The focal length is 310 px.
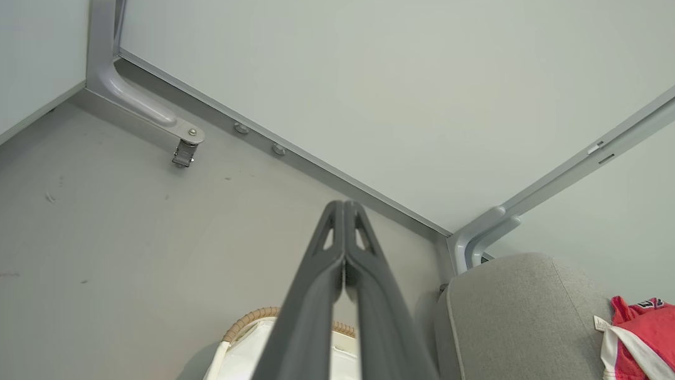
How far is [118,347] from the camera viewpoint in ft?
1.271

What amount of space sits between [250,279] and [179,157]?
0.848 ft

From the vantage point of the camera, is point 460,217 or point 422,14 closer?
point 422,14

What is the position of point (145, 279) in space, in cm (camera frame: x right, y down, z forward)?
(-29.0, 13.5, 45.3)

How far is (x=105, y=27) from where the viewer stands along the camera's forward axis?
1.454 feet

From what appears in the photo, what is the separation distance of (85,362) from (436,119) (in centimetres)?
69.8

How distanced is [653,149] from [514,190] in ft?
0.974

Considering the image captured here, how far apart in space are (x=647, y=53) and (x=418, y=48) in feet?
1.351

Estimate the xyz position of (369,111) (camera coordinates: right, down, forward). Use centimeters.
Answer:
(6.8, -16.6, 64.6)

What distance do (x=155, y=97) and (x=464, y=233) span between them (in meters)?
0.853

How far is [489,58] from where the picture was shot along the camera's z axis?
1.822 ft

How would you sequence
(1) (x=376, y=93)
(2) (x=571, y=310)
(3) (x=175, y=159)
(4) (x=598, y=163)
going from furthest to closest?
1. (4) (x=598, y=163)
2. (1) (x=376, y=93)
3. (3) (x=175, y=159)
4. (2) (x=571, y=310)

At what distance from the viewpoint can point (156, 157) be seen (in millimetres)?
586

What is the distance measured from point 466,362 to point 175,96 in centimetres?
81.9

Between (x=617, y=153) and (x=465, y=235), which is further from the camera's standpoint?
(x=465, y=235)

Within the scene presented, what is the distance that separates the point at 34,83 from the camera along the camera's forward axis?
388mm

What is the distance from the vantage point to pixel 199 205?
1.898 feet

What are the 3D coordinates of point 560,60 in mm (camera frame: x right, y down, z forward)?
(407, -236, 548)

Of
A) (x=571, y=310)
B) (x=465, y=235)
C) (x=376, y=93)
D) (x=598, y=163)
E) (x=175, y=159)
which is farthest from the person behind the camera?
(x=465, y=235)

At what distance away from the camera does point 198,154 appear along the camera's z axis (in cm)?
64.7

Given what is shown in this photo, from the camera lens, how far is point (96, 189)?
19.23 inches

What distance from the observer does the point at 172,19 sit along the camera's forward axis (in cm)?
54.9

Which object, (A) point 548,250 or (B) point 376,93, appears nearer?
(B) point 376,93
